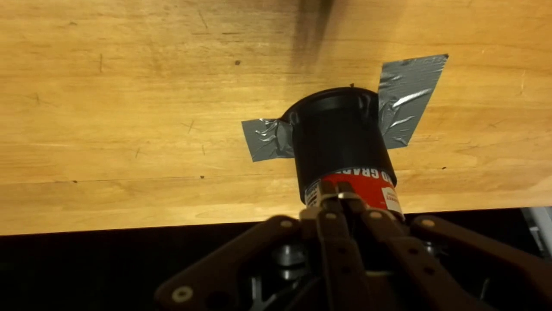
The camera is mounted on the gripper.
the point at (276, 115)/the point at (246, 178) farther from lens - the point at (246, 178)
the point at (393, 180) / the point at (285, 261) distance - 16.0 centimetres
sensor-to-point at (283, 230) distance - 11.6 centimetres
Distance (the point at (35, 189), the point at (283, 230)) - 35.5 centimetres
front-most of the point at (285, 261), the point at (97, 188) - the point at (285, 261)
camera range to the point at (35, 189) - 34.8 centimetres
